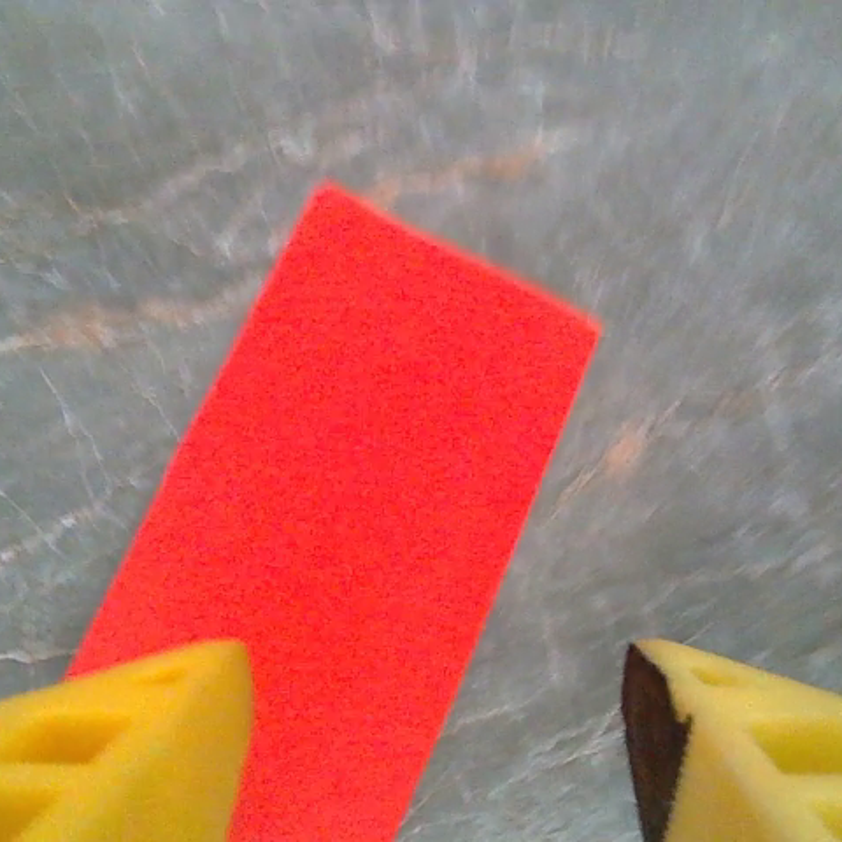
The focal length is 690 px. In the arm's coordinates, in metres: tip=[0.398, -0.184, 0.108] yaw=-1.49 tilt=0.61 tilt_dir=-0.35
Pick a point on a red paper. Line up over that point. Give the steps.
Red paper: pixel (334, 525)
Where the gripper would land: (330, 583)
Gap right in the image ≈ 0.001 m
Gap up in the image ≈ 0.016 m
Image right, in the arm's axes = (cos(yaw), sin(yaw)) = (cos(-1.49), sin(-1.49)) = (0.081, -0.997)
Image up, in the arm's axes = (-sin(yaw), cos(yaw)) = (0.997, 0.081)
Move = gap right × image right + gap up × image up = 0.001 × (0.081, -0.997) + 0.016 × (0.997, 0.081) = (0.016, 0.000) m
Goal = tip + move = (0.398, -0.184) + (0.016, 0.000) = (0.414, -0.184) m
Distance to move = √(0.016² + 0.000²) = 0.016 m
Already lined up (within 0.02 m)? 0.016 < 0.02, so yes
